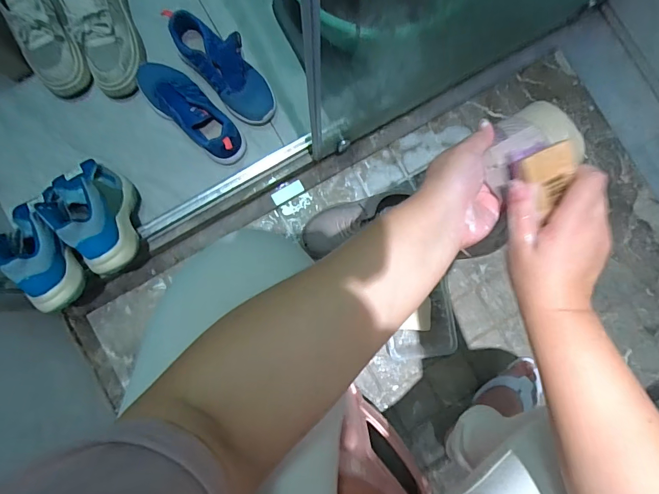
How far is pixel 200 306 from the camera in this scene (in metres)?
0.378

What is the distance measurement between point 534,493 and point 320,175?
2.248 feet

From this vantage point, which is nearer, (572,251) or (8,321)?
(572,251)

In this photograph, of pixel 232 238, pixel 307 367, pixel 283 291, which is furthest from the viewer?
pixel 232 238

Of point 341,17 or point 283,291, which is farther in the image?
point 341,17

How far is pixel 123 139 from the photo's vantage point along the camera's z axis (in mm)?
872

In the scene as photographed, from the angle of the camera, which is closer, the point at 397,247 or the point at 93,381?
the point at 397,247

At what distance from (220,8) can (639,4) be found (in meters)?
0.903

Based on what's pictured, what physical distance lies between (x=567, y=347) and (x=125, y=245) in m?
0.680

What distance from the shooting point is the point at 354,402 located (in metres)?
0.723

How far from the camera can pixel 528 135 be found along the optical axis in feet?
1.225

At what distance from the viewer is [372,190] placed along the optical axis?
0.884m

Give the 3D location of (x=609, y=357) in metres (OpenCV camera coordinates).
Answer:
(0.223, 0.088, 0.322)

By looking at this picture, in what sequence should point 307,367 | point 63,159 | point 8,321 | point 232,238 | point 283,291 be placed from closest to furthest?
point 307,367 → point 283,291 → point 232,238 → point 8,321 → point 63,159

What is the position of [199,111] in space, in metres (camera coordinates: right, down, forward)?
(-0.263, -0.274, 0.818)

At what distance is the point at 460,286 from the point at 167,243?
63.0cm

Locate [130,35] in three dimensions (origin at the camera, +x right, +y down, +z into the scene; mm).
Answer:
(-421, -447, 855)

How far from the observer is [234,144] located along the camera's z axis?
0.807 meters

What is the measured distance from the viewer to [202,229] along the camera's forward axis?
2.902 feet

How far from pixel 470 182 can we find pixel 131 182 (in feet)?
2.432

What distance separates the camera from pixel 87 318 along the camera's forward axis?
84.7 cm

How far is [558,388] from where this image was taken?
1.079 feet

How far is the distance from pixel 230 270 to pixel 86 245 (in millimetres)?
462
